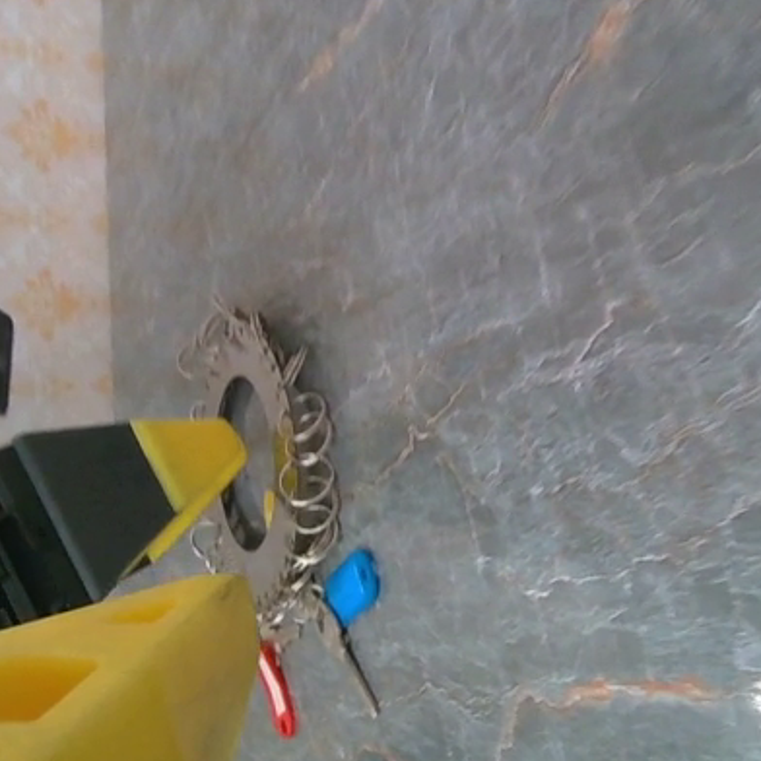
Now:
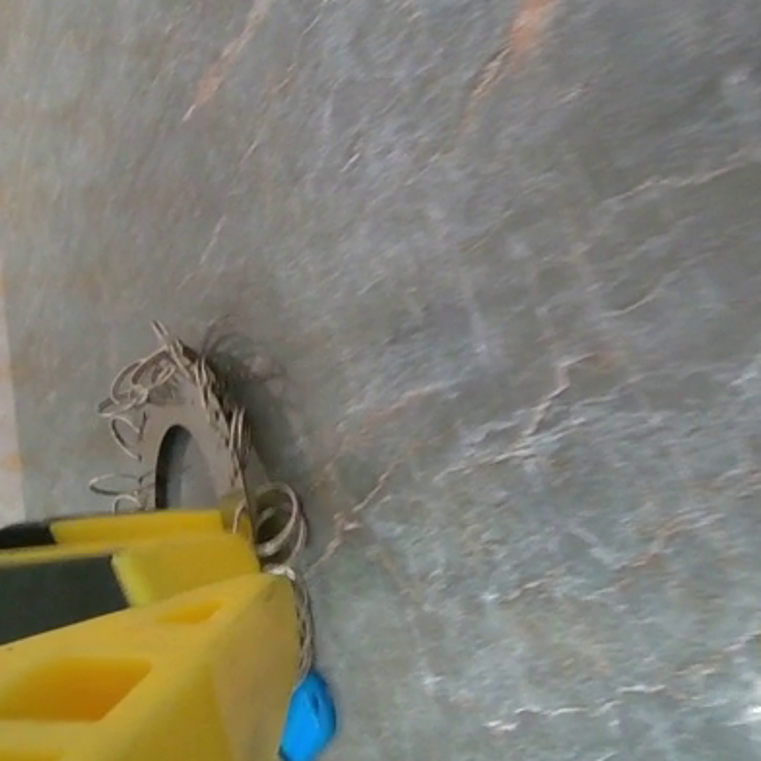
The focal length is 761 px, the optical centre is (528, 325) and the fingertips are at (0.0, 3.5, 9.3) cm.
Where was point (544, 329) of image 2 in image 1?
[597, 278]
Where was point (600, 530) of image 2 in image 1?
[629, 436]
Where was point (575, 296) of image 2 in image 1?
[624, 253]
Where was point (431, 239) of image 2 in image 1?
[511, 203]
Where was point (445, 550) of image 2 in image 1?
[503, 454]
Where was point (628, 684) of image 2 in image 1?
[640, 555]
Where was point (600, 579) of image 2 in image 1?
[625, 474]
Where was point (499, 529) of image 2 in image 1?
[548, 436]
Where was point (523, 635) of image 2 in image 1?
[560, 520]
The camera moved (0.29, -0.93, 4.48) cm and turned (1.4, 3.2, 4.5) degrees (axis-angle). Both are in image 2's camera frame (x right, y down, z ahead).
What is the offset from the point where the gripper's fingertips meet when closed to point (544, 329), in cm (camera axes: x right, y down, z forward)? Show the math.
Same point in image 1: (597, 278)
Lens distortion: small
Corrected for the turn = (597, 278) rotated by (-1.4, -3.2, -4.5) degrees = (551, 293)
Disparity in y = 293 - 329 = -36 px
Pixels from centre = 293 - 325 = -32 px
Depth = (focal length · move down - pixels from centre · move ahead) / disparity = (761 · (-0.93) - (-32) · 4.48) / (-36) = (-707.73 - (-143.36)) / (-36) = -564.37 / (-36) = 15.7 cm
Right of the camera = (x - centre x) · depth / focal length = (544 - 528) · 15.7 / 761 = 0.3 cm
Down from the camera = (y - centre y) · depth / focal length = (329 - 325) · 15.7 / 761 = 0.1 cm
Offset = (right, down, depth) - fingertips = (0.3, 0.1, 15.7) - (0.0, 3.5, 9.3) = (0.3, -3.4, 6.4) cm
Between the fingers? no
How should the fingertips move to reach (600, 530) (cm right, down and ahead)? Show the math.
Same point in image 1: (629, 436)
Lens distortion: small
Corrected for the turn = (629, 436) rotated by (-1.4, -3.2, -4.5) degrees = (595, 448)
Disparity in y = 448 - 530 = -82 px
Pixels from centre = 448 - 325 = 123 px
Depth = (focal length · move down - pixels from centre · move ahead) / disparity = (761 · (-0.93) - 123 · 4.48) / (-82) = (-707.73 - 551.04) / (-82) = -1258.77 / (-82) = 15.4 cm
Right of the camera = (x - centre x) · depth / focal length = (600 - 528) · 15.4 / 761 = 1.5 cm
Down from the camera = (y - centre y) · depth / focal length = (530 - 325) · 15.4 / 761 = 4.1 cm
Offset = (right, down, depth) - fingertips = (1.5, 4.1, 15.4) - (0.0, 3.5, 9.3) = (1.5, 0.6, 6.1) cm
Between the fingers? no
